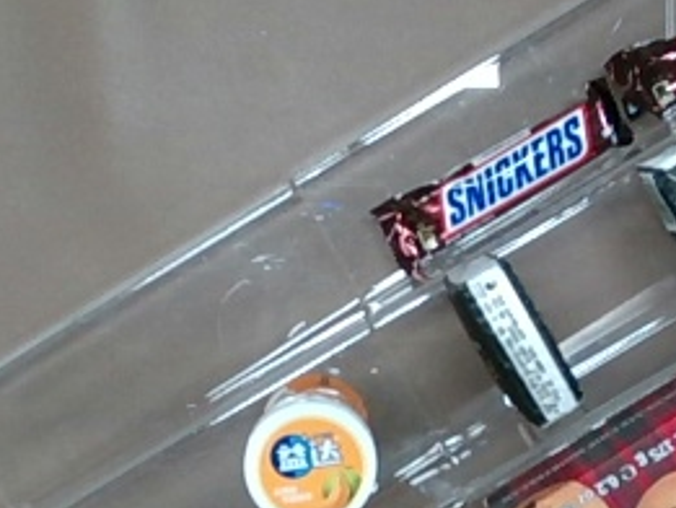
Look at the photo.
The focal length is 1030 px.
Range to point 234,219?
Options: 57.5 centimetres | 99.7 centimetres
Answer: 57.5 centimetres
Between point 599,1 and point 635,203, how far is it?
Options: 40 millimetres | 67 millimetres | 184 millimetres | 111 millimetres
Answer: 111 millimetres
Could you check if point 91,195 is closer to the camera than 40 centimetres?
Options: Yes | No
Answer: No
